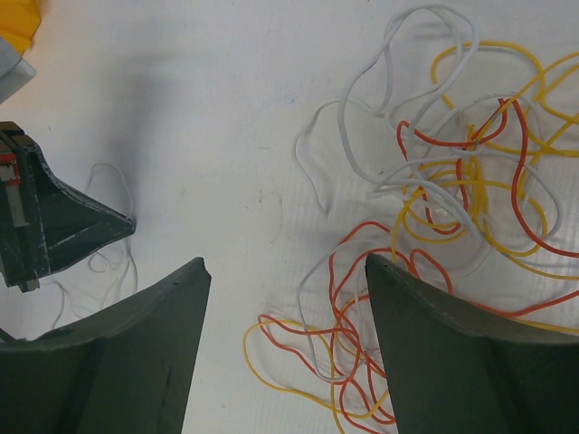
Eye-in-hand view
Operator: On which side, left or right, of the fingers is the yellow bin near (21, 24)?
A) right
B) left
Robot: B
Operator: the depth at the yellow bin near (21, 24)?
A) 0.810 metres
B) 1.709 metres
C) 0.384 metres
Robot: C
